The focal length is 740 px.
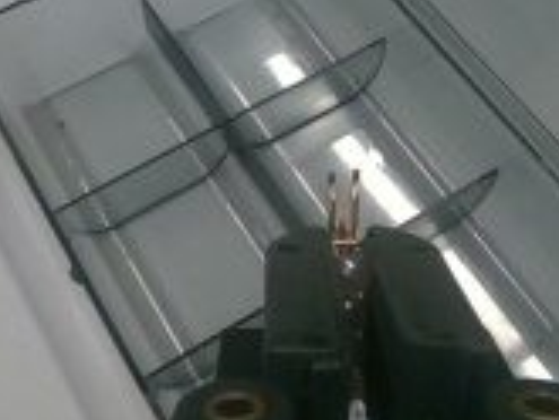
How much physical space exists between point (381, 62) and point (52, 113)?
0.382 feet

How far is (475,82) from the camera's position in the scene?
0.21 meters

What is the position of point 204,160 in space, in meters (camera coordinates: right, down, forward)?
(-0.024, -0.016, 0.240)

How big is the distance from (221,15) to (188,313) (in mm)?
118

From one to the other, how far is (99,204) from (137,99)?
5.2 centimetres

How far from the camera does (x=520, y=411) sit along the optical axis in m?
0.06

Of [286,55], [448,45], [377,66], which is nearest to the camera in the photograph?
[448,45]

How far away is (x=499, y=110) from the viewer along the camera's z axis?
20.9cm

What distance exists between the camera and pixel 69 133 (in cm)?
25.8

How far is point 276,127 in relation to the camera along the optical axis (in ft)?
0.82

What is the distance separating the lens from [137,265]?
235 mm

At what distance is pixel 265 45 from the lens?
0.27 m

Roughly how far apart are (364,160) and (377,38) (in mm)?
40

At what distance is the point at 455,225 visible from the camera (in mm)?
240

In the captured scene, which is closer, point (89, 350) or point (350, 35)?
point (89, 350)

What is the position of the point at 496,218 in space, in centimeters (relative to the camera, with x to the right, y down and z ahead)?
(7.0, 0.3, 24.1)

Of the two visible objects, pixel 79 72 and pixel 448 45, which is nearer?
pixel 448 45

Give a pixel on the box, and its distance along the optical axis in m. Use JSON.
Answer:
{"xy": [110, 123], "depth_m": 0.260}
